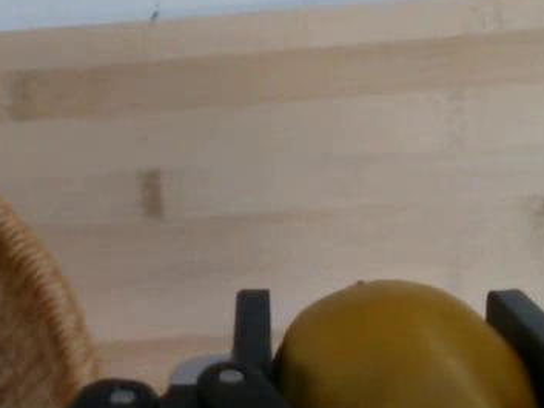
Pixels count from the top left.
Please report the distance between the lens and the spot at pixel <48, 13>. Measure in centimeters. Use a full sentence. The picture puts the spot at pixel <48, 13> at a depth of 42.0 cm.
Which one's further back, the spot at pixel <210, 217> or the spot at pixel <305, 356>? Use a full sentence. Of the spot at pixel <210, 217> and the spot at pixel <305, 356>, the one farther from the camera is the spot at pixel <210, 217>.
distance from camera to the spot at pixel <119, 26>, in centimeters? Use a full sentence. Measured from the camera, the spot at pixel <119, 26> is 39.8 cm away.
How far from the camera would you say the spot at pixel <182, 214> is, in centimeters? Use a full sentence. From the lens, the spot at pixel <182, 214> is about 37.0 cm away.
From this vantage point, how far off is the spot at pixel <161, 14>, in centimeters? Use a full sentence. Along the camera's viewing axis, the spot at pixel <161, 14> is 41.9 cm out.
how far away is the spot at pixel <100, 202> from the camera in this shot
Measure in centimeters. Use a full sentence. In camera coordinates, the spot at pixel <100, 202> has a depth of 37.1 cm.
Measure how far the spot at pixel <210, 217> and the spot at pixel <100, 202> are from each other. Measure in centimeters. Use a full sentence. The Euclidean distance from the spot at pixel <210, 217> to the spot at pixel <100, 202> measures 4.5 cm.
